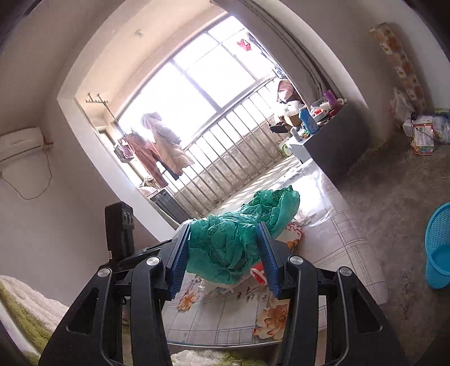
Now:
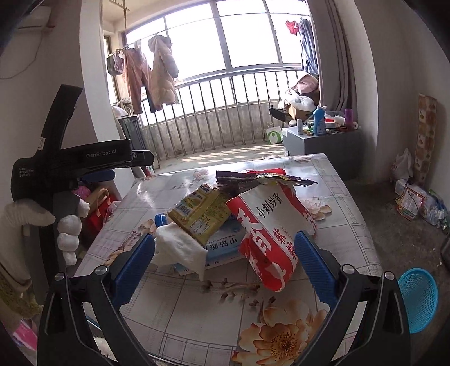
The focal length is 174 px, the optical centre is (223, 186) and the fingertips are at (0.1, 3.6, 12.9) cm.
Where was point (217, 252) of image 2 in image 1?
[241, 273]
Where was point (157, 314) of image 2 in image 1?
[212, 321]
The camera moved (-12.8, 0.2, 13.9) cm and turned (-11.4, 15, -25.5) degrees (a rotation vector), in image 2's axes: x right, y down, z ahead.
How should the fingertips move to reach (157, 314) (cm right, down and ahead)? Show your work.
Match in image 1: (212, 321)
Lens distortion: too large to triangulate
Depth by eye ≈ 19.1 cm
Right of the camera ≈ -9.8 cm
Down from the camera ≈ 19.0 cm
Offset = (right, down, depth) − fingertips = (-9.8, 19.0, 19.1) − (0.1, 3.6, 12.9) = (-9.9, 15.4, 6.2) cm
Between the fingers? no
